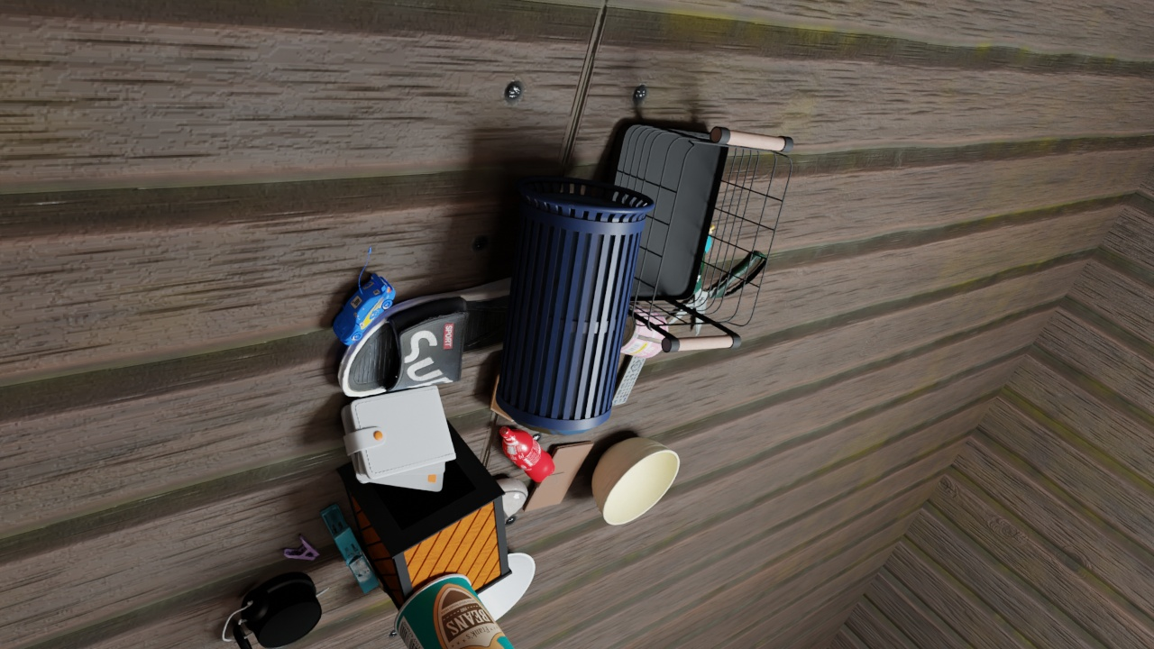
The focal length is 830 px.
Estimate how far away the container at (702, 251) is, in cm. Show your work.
Edge pixels: (714, 127), (714, 349)
True size: about 24.8 cm
Size in the image = 349 - 127 = 222 px
Depth = focal length * true size / size in the image = 830 * 24.8 / 222 = 92.7 cm
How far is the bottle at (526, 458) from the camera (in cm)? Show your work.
Edge pixels: (501, 426), (547, 477)
True size: about 9.3 cm
Size in the image = sqrt((547 - 501)^2 + (477 - 426)^2) = 69 px
Depth = focal length * true size / size in the image = 830 * 9.3 / 69 = 111.9 cm
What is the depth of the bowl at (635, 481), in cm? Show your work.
Edge pixels: (591, 479), (674, 479)
True size: about 13.1 cm
Size in the image = 674 - 591 = 83 px
Depth = focal length * true size / size in the image = 830 * 13.1 / 83 = 131.0 cm
